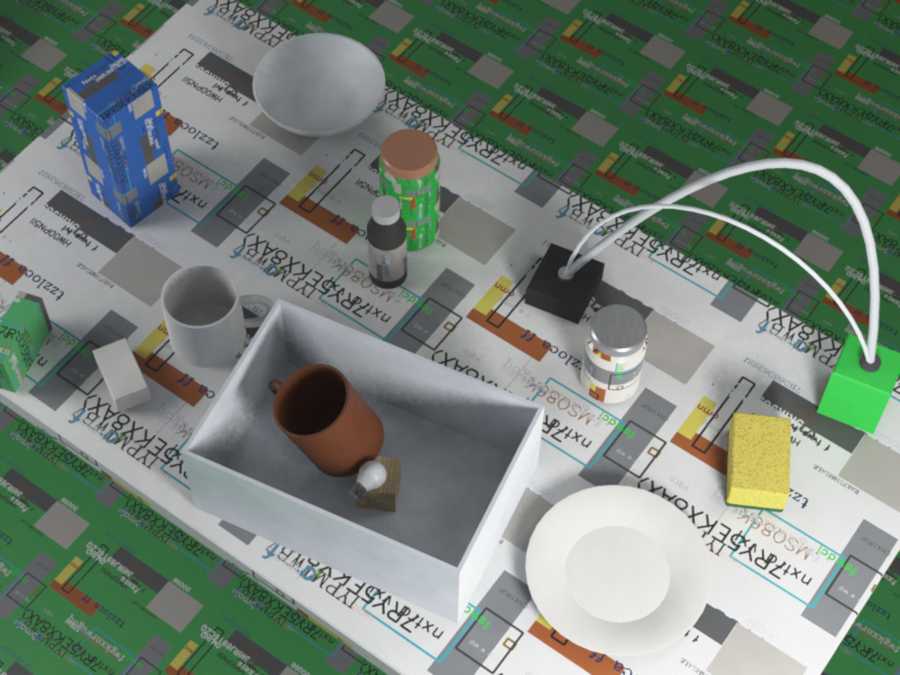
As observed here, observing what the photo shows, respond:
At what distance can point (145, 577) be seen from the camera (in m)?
2.643

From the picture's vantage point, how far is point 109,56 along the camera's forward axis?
1805mm

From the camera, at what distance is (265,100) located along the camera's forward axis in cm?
199.0

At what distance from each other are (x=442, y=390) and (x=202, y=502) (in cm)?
27.1

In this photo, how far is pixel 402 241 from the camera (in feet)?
5.947

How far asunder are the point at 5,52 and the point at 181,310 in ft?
5.217

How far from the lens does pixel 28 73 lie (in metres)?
3.205

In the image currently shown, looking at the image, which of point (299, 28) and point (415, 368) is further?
point (299, 28)

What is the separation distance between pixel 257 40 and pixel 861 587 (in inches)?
38.74

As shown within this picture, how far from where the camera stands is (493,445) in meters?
1.761

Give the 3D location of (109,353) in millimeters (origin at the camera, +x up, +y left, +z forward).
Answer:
(-17, 367, 1796)

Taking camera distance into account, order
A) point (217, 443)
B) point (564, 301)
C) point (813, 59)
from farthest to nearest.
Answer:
point (813, 59) > point (564, 301) > point (217, 443)

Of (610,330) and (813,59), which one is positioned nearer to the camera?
(610,330)

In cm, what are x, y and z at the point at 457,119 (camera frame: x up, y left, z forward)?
(41.2, -1.5, 315.4)

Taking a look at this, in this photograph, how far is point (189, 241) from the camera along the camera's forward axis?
190.8 cm

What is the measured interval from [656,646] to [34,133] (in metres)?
1.915

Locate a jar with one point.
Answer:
(613, 353)

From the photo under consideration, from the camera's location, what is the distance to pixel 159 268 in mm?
1888
